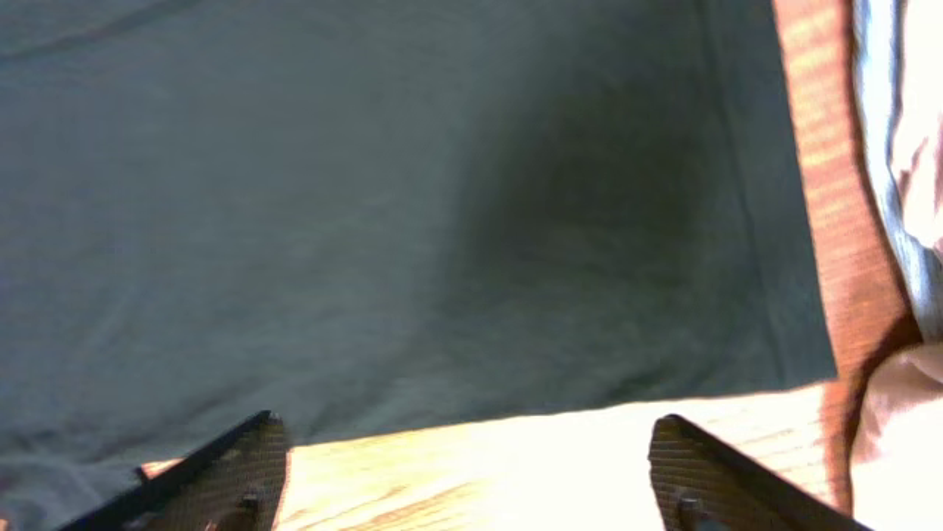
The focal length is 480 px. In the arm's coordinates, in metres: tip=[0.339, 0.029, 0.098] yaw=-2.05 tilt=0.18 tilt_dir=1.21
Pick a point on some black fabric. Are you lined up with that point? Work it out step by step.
Black fabric: pixel (385, 216)
Where the gripper would land: (517, 234)
Offset right in the picture ≈ -0.056 m
Offset up in the picture ≈ 0.003 m
Picture right, in the arm's axes = (cos(yaw), sin(yaw)) = (cos(-2.05), sin(-2.05)) = (-0.461, -0.887)
Picture up, in the arm's axes = (-sin(yaw), cos(yaw)) = (0.887, -0.461)
Move = offset right * picture right + offset up * picture up = -0.056 * (-0.461, -0.887) + 0.003 * (0.887, -0.461) = (0.028, 0.048) m
Goal = tip + move = (0.339, 0.029) + (0.028, 0.048) = (0.367, 0.077) m
Length of the move = sqrt(0.028^2 + 0.048^2) = 0.056 m
Lined up (within 0.02 m)? 0.056 >= 0.02, so no
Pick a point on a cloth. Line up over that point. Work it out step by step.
Cloth: pixel (899, 440)
Where the gripper would land: (517, 234)
Offset right in the picture ≈ 0.137 m
Offset up in the picture ≈ -0.053 m
Picture right, in the arm's axes = (cos(yaw), sin(yaw)) = (cos(-2.05), sin(-2.05)) = (-0.461, -0.887)
Picture up, in the arm's axes = (-sin(yaw), cos(yaw)) = (0.887, -0.461)
Move = offset right * picture right + offset up * picture up = 0.137 * (-0.461, -0.887) + (-0.053) * (0.887, -0.461) = (-0.110, -0.097) m
Goal = tip + move = (0.339, 0.029) + (-0.110, -0.097) = (0.229, -0.068) m
Length of the move = sqrt((-0.110)^2 + (-0.097)^2) = 0.147 m
Already lined up (within 0.02 m)? 0.147 >= 0.02, so no
